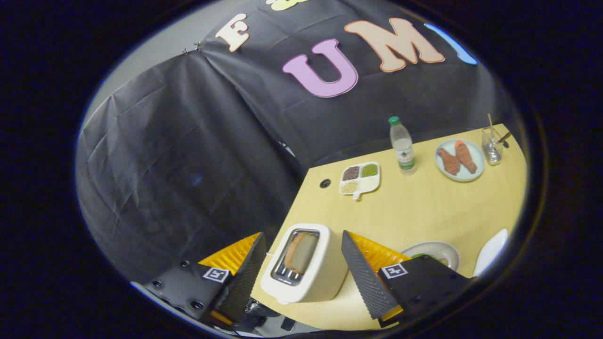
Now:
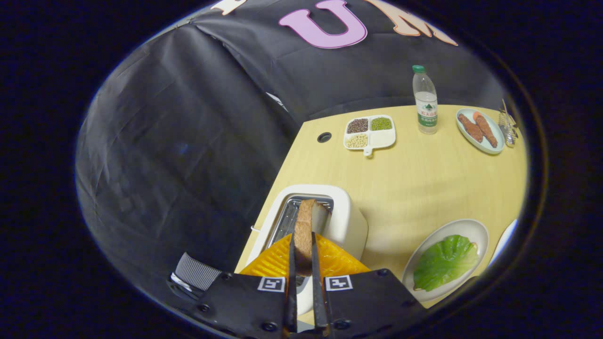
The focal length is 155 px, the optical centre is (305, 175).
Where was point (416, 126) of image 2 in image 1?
[398, 169]
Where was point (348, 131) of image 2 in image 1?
[343, 178]
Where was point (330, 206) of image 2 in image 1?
[318, 237]
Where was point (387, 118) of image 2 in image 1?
[374, 164]
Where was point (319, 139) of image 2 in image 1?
[321, 185]
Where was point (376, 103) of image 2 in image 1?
[368, 148]
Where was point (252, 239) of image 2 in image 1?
[267, 261]
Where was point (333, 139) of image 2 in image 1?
[332, 185]
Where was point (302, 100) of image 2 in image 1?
[307, 150]
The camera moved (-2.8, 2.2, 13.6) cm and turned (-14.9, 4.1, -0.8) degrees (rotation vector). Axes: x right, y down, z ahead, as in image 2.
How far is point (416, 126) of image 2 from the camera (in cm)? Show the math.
Same point in image 1: (398, 169)
Lens distortion: too large to triangulate
Depth by eye ≈ 36.6 cm
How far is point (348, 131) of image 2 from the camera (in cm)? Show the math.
Same point in image 1: (343, 178)
Lens distortion: too large to triangulate
Depth by eye ≈ 48.7 cm
